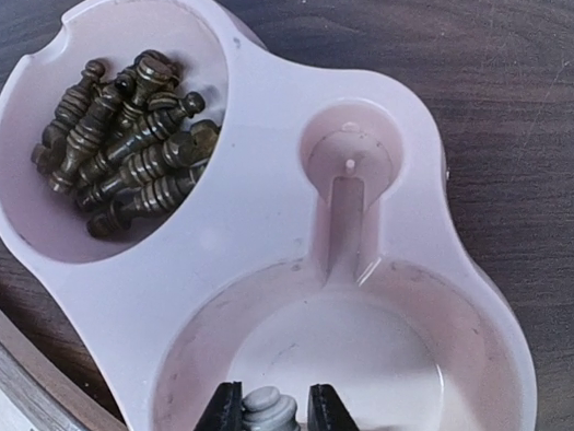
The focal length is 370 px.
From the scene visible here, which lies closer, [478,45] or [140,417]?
[140,417]

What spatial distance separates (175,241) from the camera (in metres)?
0.116

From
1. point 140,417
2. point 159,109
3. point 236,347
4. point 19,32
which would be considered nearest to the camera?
point 140,417

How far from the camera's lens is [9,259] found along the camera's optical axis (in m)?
0.182

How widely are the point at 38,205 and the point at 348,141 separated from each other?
0.474 ft

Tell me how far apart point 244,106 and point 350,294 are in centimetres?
8.1

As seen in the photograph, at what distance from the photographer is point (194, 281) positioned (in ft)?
0.372

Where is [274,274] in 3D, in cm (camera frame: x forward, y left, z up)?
(11.6, 0.4, -1.8)

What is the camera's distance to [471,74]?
0.164m

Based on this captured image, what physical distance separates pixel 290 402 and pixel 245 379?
0.061m

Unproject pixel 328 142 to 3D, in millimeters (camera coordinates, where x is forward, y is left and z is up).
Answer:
(125, -14, 25)

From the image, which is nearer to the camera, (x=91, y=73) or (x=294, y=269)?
(x=294, y=269)

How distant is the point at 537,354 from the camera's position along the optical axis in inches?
5.45

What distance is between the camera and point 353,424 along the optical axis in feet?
0.236

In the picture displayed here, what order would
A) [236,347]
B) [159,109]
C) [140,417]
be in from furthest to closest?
1. [159,109]
2. [236,347]
3. [140,417]

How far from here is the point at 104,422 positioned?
14.8 cm

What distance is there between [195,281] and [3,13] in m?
0.317

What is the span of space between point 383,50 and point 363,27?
0.69 inches

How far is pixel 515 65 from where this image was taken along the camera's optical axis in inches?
6.36

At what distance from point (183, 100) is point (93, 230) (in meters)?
0.075

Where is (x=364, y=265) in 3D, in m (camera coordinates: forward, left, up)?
(0.125, -0.027, -0.017)

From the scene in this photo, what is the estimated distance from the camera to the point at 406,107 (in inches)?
4.49
